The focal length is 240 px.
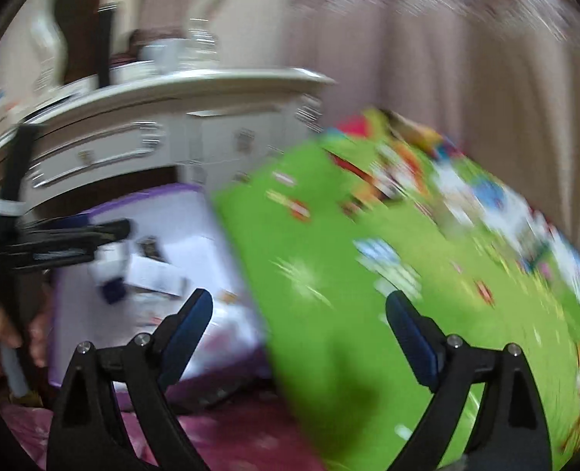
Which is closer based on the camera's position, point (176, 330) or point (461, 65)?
point (176, 330)

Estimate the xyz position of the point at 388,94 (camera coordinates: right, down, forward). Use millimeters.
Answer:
(273, -392, 531)

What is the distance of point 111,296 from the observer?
11.75 inches

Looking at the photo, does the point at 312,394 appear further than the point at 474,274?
No

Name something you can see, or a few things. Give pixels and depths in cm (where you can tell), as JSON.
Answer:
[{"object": "pink patterned cloth", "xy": [239, 438]}, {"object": "purple-rimmed box", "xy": [142, 200], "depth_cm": 34.8}]

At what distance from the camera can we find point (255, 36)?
68.4cm

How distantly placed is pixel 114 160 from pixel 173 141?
0.482 feet

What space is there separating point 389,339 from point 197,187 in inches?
14.34

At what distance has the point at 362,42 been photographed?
50.9 cm

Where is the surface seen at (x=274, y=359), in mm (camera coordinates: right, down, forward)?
(-13, 101, 175)

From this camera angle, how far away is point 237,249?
255 millimetres

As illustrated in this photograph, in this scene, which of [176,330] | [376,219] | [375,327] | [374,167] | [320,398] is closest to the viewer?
[176,330]

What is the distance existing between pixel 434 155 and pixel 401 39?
0.325 meters

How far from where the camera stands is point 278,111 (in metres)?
0.502

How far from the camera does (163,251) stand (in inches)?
15.80

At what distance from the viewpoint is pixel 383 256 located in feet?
0.920

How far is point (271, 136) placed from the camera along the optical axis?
53.5 centimetres
